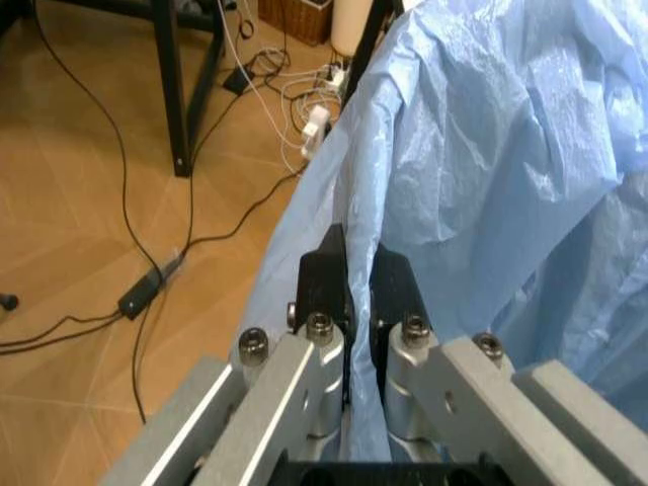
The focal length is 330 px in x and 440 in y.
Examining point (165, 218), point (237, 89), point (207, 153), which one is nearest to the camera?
point (165, 218)

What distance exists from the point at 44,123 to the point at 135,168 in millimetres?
394

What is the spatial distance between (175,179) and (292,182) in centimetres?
43.5

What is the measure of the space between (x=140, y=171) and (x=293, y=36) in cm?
113.6

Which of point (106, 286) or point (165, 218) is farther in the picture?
point (165, 218)

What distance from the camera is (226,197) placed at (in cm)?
120.8

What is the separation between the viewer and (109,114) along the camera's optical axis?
4.325ft

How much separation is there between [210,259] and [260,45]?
1.14 m

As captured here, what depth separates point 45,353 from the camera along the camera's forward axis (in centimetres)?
83.6

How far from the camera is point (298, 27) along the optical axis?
74.31 inches

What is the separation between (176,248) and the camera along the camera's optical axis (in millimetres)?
1063

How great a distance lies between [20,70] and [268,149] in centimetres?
106.2

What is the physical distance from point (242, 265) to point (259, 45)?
114.4 cm

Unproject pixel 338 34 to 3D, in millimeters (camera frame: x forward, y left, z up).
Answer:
(1850, -88, 901)

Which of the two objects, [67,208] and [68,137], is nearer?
[67,208]

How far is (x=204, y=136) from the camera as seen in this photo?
1.35 meters

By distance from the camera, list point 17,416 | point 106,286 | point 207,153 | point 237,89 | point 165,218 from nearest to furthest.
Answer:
point 17,416 < point 106,286 < point 165,218 < point 207,153 < point 237,89

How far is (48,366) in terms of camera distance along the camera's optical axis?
0.82m

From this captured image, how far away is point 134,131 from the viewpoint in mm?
1295

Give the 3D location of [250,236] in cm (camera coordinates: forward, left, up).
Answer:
(114.0, 25.2, 2.7)

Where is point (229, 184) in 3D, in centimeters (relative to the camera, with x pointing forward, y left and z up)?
(124.1, 35.6, 17.7)

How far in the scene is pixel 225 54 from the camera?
5.512 ft

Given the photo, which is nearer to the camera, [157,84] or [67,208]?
[67,208]
